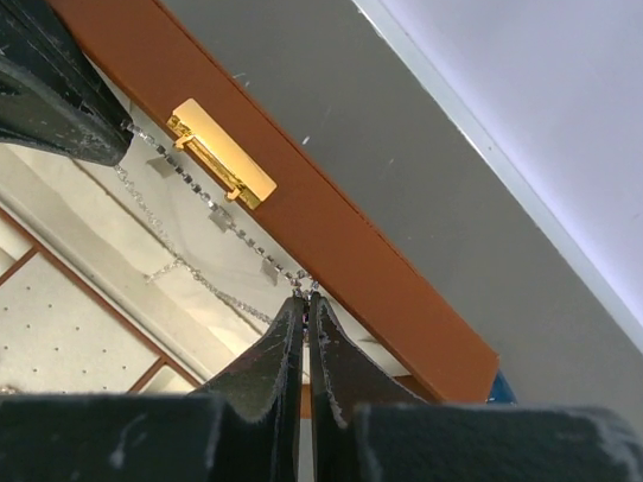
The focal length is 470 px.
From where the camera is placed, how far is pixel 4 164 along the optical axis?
0.245 m

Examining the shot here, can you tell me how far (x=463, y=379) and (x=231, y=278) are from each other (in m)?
0.101

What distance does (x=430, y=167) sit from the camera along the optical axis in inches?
16.11

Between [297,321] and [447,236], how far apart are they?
0.317 meters

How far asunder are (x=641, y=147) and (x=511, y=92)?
4.25 inches

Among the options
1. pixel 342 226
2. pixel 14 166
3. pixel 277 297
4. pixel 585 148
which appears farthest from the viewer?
pixel 585 148

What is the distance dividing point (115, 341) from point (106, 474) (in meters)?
0.252

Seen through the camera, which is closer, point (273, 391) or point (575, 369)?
point (273, 391)

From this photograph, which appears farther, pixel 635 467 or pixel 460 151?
pixel 460 151

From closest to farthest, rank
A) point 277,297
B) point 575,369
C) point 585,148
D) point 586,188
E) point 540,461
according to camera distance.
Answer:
1. point 540,461
2. point 277,297
3. point 585,148
4. point 586,188
5. point 575,369

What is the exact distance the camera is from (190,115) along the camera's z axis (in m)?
0.118

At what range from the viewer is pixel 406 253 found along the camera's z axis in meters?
0.394

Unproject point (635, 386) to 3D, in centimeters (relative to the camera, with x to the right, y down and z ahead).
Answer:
(32.7, 15.2, 48.0)

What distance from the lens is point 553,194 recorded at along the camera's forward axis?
447mm

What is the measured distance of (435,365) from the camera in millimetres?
145

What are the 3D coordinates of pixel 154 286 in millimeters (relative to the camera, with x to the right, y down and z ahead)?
(-96, 26, 267)

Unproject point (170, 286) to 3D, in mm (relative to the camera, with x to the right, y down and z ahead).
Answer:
(-84, 25, 258)

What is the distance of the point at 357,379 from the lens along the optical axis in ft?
0.272

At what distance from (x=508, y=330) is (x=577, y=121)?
19.0cm

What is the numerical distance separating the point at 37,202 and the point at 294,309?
0.640 feet

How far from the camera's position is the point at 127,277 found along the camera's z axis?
0.859ft

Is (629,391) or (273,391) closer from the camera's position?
(273,391)

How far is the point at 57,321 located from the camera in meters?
0.248
